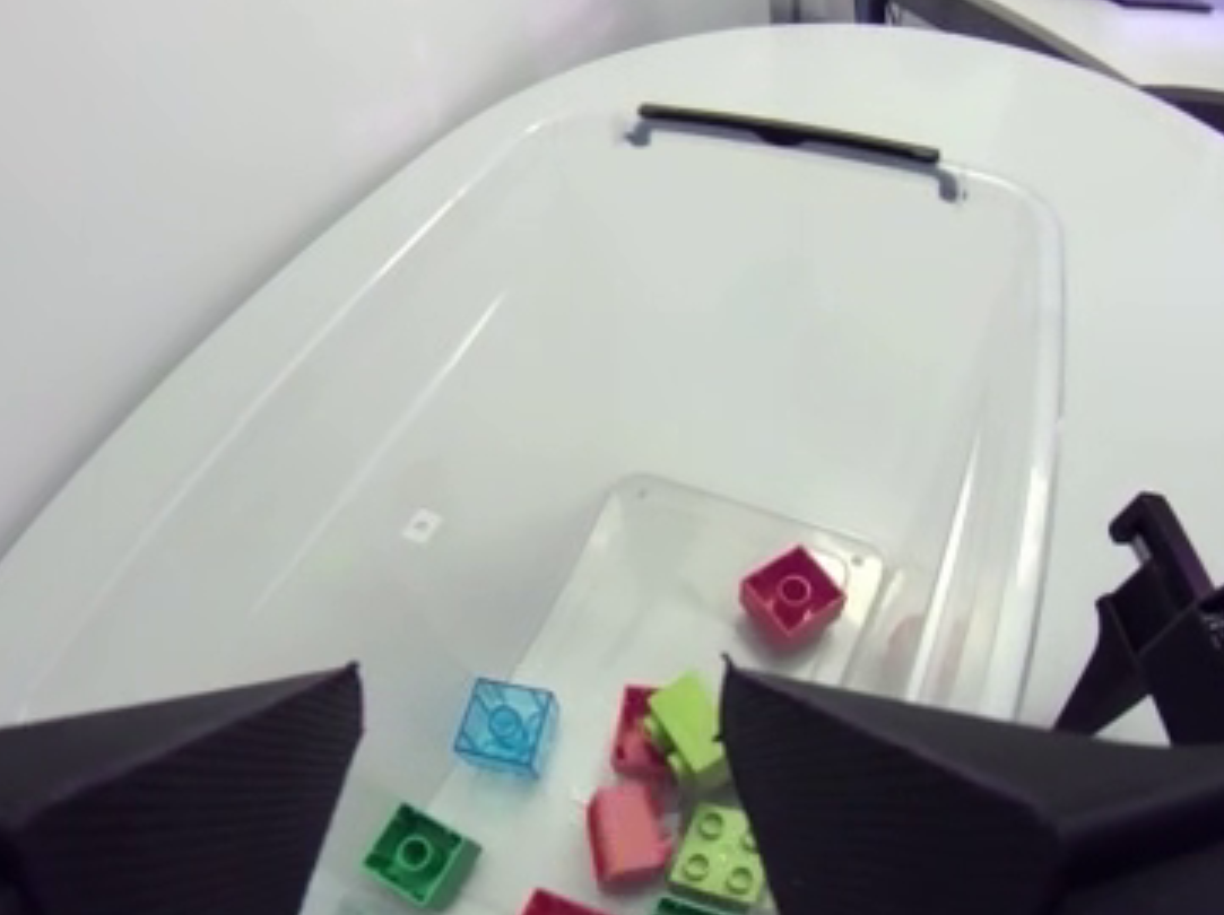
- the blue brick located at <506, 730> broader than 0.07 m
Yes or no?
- No.
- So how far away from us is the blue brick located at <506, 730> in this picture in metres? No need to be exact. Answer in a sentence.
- The estimated depth of the blue brick located at <506, 730> from the camera is 0.29 m.
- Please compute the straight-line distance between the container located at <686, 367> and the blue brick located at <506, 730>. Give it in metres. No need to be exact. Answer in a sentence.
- As the crow flies, the container located at <686, 367> to the blue brick located at <506, 730> is 0.17 m.
